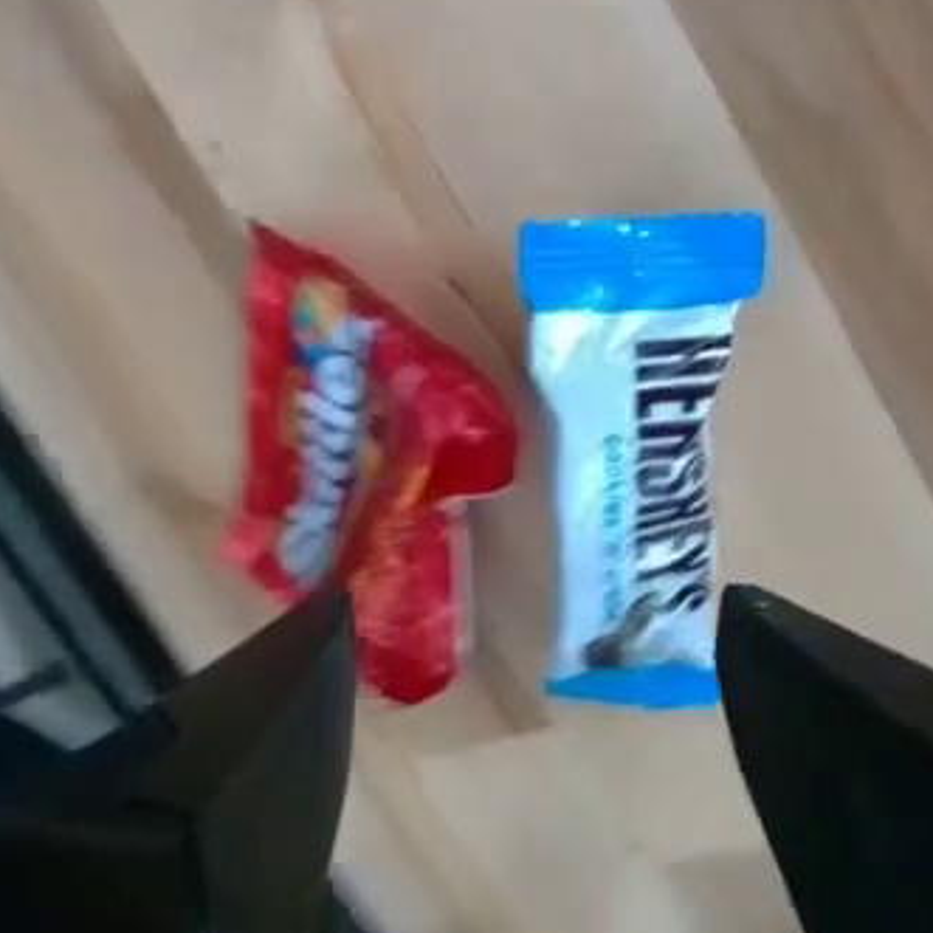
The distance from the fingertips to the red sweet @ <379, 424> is 0.06 meters.
